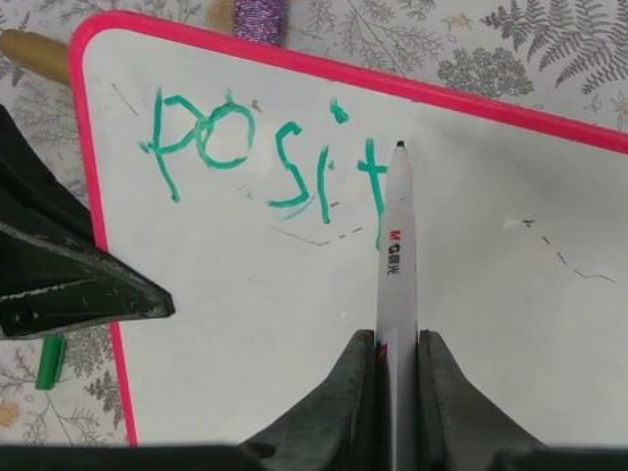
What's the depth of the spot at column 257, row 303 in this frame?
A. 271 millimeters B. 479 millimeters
A
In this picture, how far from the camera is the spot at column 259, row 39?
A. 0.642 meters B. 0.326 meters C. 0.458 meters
C
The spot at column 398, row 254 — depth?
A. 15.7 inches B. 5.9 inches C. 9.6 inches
B
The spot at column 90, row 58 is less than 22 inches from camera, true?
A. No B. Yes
B
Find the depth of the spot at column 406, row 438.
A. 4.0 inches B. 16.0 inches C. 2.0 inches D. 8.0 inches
A
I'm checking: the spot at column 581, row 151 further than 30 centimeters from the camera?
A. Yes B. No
B
